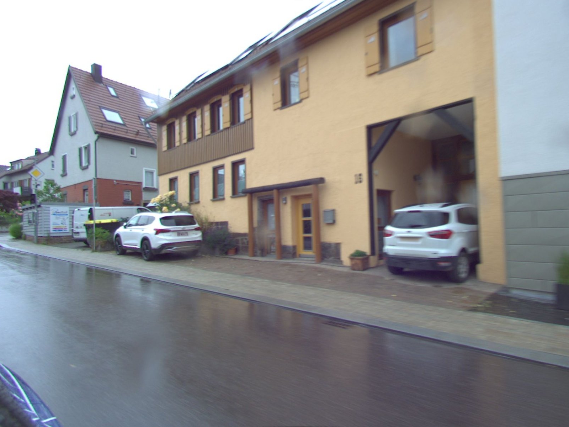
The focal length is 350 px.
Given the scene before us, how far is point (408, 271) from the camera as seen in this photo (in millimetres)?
7985

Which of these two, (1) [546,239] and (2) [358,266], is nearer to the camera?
(1) [546,239]

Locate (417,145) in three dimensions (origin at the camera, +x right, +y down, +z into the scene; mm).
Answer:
(4366, -2174, 11397)

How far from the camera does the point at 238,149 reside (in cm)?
1371

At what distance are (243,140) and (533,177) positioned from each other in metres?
9.67

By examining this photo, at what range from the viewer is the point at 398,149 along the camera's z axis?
418 inches

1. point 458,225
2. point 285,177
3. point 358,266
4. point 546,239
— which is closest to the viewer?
point 546,239

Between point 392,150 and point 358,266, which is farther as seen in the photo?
point 392,150

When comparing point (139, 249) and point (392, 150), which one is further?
point (139, 249)

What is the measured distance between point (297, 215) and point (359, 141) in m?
3.27

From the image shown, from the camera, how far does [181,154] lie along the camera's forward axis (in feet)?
55.8

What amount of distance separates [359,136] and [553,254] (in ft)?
17.5

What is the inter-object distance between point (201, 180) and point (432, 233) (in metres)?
11.0

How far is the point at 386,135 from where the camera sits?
30.2 ft

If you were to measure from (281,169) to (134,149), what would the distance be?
18.4 meters

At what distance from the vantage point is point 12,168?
53.5m

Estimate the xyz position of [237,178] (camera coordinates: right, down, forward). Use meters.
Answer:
(-1.84, -1.32, 14.06)

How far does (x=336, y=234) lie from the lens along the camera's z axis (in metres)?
10.2

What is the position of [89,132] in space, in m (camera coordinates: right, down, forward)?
(-13.44, -5.43, 25.14)

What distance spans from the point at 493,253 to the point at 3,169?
78254 millimetres

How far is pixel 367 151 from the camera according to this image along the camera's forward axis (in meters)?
9.53

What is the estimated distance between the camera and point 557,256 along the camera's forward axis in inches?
231

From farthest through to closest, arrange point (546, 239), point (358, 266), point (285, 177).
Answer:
point (285, 177), point (358, 266), point (546, 239)
